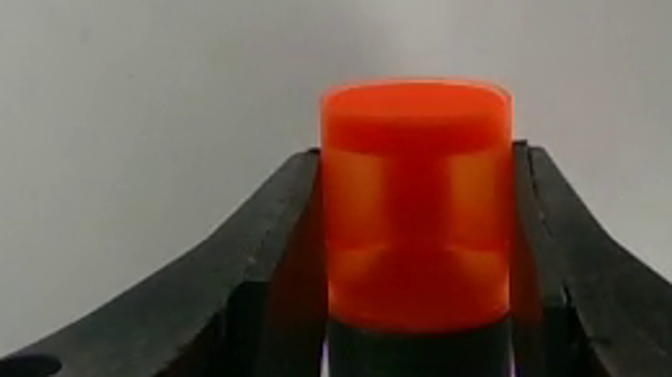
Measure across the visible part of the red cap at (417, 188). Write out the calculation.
True size ≈ 3.4 cm
Endpoints: (417, 81), (417, 331)
Apparent size = 331 − 81 = 250 px
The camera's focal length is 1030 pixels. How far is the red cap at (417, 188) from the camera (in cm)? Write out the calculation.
Distance from the camera = focal length × true size ÷ apparent size = 1030 × 3.4 ÷ 250 = 14.0 cm
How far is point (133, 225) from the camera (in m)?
0.243
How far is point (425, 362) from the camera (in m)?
0.134
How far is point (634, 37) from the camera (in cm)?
21.9
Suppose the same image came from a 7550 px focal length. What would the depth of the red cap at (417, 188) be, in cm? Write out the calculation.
Distance from the camera = focal length × true size ÷ apparent size = 7550 × 3.4 ÷ 250 = 102.7 cm
